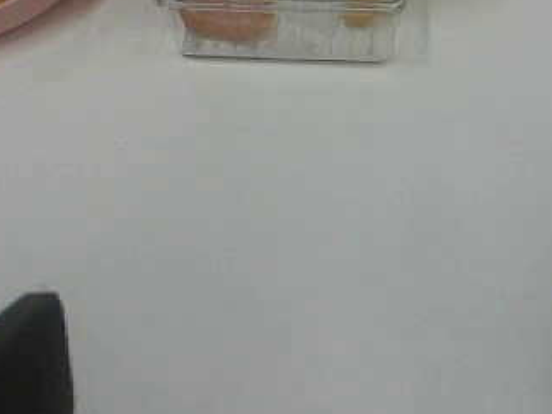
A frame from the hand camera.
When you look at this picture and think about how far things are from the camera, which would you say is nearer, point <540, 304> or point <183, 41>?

Point <540, 304>.

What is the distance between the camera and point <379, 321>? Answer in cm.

37.7 centimetres.

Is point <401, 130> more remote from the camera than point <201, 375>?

Yes.

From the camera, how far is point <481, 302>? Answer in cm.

37.9 centimetres.

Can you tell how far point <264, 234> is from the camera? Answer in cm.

40.4 centimetres.

